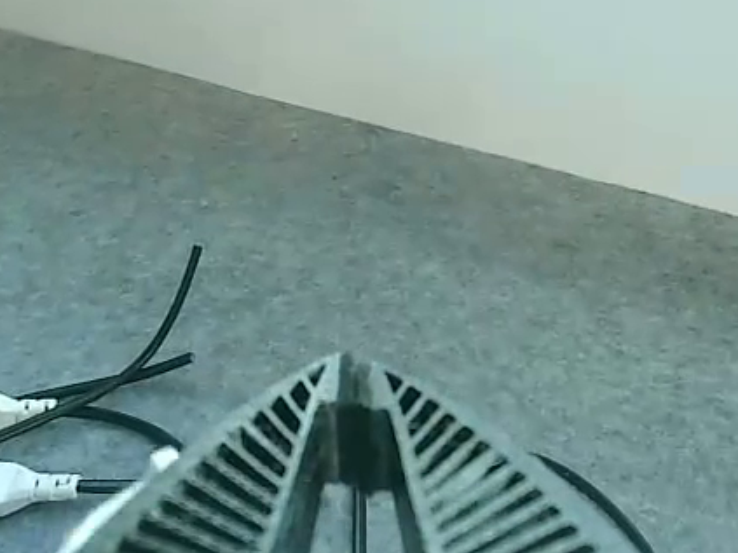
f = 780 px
Compute the depth of the surface at (x=30, y=11) in camera coordinates. A rough figure will do. Tell me briefly. The depth is 0.62 m.
Which one's nearer, the surface at (x=703, y=403) or the surface at (x=424, y=435)? Tell me briefly. The closer one is the surface at (x=424, y=435).
Which has the larger distance to the camera, the surface at (x=597, y=227) or the surface at (x=180, y=109)? Tell me briefly. The surface at (x=180, y=109) is farther.
